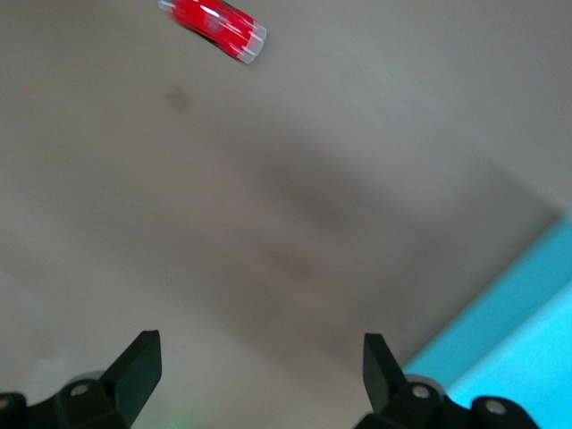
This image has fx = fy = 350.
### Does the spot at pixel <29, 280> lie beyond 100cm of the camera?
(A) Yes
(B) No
B

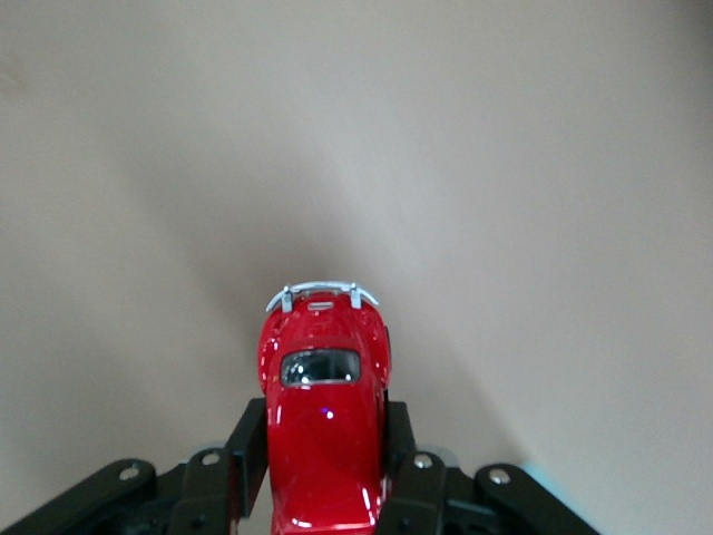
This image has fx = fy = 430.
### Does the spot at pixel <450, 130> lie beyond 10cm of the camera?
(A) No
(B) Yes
B

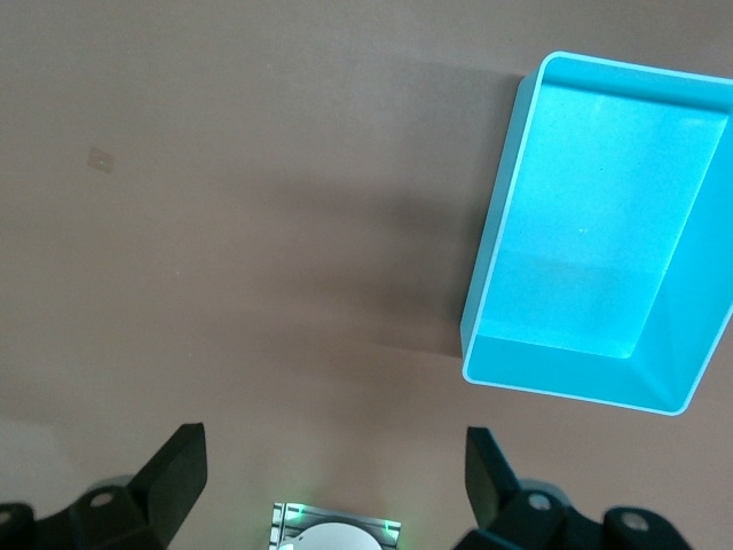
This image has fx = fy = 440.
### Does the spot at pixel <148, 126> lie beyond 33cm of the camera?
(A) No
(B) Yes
B

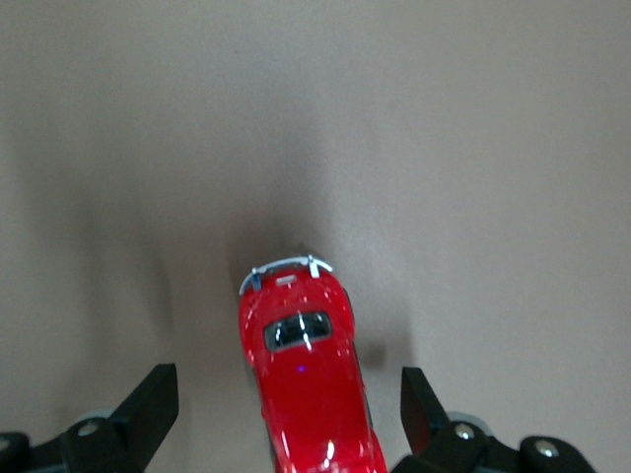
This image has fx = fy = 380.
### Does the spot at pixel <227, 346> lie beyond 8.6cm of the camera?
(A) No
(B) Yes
B

